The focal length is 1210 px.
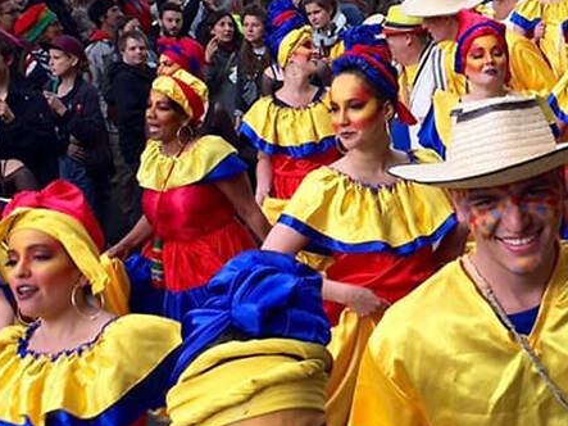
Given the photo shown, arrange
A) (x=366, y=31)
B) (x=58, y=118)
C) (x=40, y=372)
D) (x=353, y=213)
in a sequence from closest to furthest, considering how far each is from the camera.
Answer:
(x=40, y=372) < (x=353, y=213) < (x=366, y=31) < (x=58, y=118)

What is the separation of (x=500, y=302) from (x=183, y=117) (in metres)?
3.94

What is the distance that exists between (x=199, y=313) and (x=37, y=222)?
5.99 feet

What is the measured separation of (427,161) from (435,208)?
0.85ft

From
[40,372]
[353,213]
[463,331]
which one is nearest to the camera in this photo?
[463,331]

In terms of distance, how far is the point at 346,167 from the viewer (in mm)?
5153

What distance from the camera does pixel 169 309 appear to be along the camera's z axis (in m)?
7.00

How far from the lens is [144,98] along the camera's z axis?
9.49 metres

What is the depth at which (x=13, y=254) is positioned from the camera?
13.9 ft

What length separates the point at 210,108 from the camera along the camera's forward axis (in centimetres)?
872

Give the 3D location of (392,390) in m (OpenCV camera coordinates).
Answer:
(0.28, 0.46, 3.11)

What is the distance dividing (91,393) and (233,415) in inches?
73.2

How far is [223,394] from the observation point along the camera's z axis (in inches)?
88.8

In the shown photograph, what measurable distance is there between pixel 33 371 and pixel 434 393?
1.62m

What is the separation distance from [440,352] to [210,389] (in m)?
0.93

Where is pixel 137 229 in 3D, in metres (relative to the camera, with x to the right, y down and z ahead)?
(-0.82, 0.09, 6.83)

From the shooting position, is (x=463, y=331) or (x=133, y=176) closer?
(x=463, y=331)

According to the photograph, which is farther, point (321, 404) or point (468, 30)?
point (468, 30)

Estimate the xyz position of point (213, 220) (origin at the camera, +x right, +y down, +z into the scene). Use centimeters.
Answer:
(-39, 4, 666)

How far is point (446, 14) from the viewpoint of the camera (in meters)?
7.88

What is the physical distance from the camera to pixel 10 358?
4205 mm

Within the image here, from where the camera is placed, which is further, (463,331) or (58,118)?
(58,118)

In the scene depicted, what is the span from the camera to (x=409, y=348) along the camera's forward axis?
3074mm
